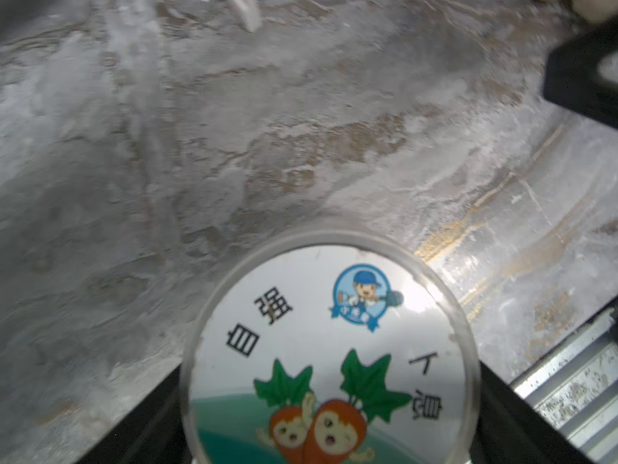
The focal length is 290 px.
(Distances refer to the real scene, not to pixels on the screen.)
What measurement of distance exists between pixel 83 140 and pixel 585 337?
1.217 feet

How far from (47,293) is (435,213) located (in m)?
0.267

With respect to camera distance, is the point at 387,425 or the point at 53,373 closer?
the point at 387,425

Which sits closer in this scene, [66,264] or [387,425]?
[387,425]

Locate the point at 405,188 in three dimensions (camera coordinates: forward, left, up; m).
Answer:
(0.197, -0.069, 0.029)

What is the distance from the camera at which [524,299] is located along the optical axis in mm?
195

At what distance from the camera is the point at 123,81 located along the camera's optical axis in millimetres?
204

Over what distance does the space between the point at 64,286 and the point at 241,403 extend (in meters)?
0.196

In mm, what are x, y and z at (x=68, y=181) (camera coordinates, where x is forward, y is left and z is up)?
(207, 161, 32)

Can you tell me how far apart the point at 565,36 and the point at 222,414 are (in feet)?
0.971

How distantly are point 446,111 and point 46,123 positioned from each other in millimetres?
275

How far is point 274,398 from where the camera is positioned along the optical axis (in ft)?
0.249

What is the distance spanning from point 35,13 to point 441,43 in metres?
0.283

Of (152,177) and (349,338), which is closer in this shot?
(349,338)

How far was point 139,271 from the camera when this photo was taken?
207 millimetres

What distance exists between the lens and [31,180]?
208 mm

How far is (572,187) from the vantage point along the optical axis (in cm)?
19.1

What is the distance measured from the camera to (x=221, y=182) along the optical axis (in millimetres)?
203

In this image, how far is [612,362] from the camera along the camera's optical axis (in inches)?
7.56

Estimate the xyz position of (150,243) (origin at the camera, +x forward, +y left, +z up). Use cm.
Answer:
(20.6, 10.6, -0.6)

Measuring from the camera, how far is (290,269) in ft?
0.244
